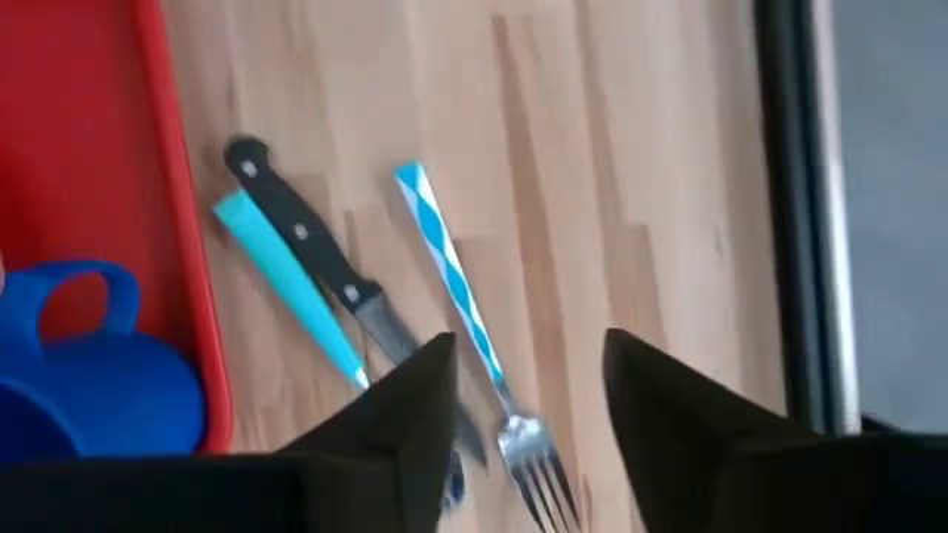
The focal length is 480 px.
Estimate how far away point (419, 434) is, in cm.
6.7
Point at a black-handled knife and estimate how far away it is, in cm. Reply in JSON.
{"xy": [294, 219], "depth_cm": 23.9}
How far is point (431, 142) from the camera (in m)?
0.25
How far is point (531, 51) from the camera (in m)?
0.25
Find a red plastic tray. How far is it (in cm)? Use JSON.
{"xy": [97, 194], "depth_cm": 23.8}
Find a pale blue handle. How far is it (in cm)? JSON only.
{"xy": [412, 178], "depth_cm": 23.9}
